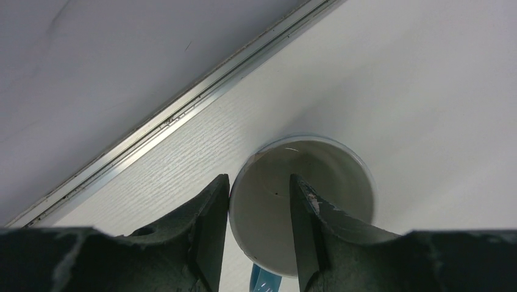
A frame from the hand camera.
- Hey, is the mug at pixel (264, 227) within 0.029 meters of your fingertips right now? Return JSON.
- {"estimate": false}
